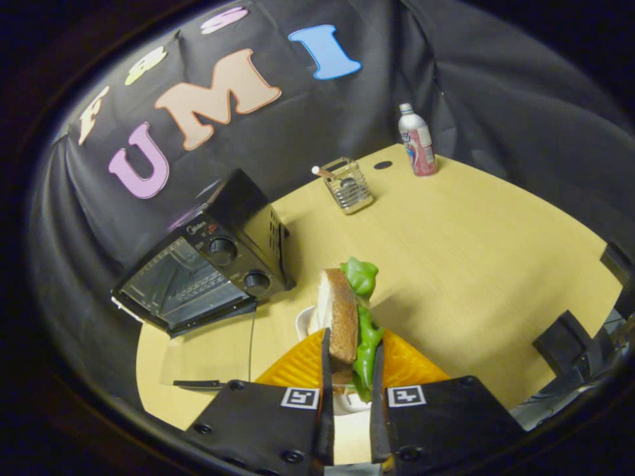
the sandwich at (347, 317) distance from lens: 11.2 cm.
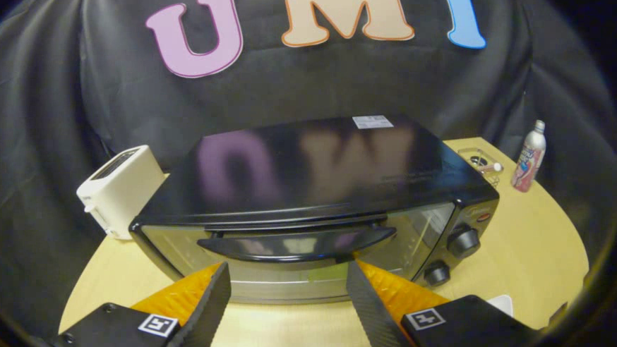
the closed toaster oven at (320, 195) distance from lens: 17.8 cm.
